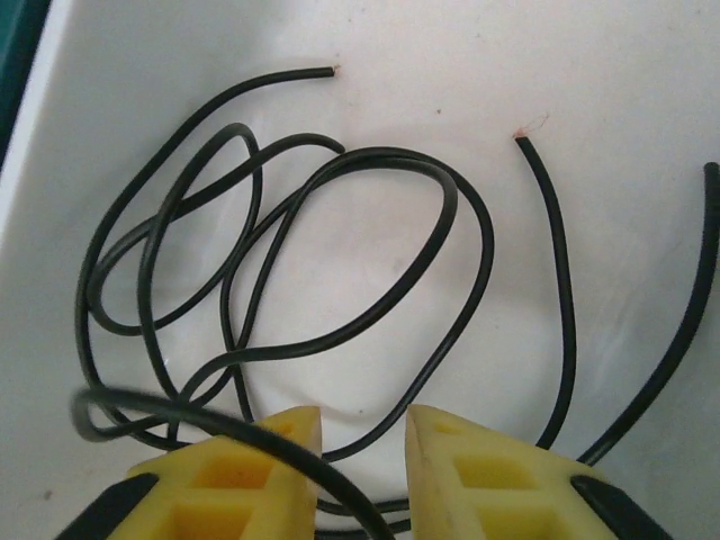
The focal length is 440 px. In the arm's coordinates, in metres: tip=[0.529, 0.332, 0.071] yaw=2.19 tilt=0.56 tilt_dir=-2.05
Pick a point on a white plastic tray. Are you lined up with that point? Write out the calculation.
White plastic tray: at (441, 79)
Going straight down, the gripper lands at: (402, 384)
Error right in the picture ≈ 0.013 m
Error up in the picture ≈ 0.090 m
Picture right, in the arm's axes = (cos(yaw), sin(yaw)) = (cos(2.19), sin(2.19)) = (-0.580, 0.814)
Picture up, in the arm's axes = (-sin(yaw), cos(yaw)) = (-0.814, -0.580)
Move = error right * picture right + error up * picture up = 0.013 * (-0.580, 0.814) + 0.090 * (-0.814, -0.580) = (-0.081, -0.042) m
Target = tip + move = (0.529, 0.332) + (-0.081, -0.042) = (0.448, 0.290) m
Distance to move = sqrt((-0.081)^2 + (-0.042)^2) = 0.091 m
Lined up (within 0.02 m)? 0.091 >= 0.02, so no
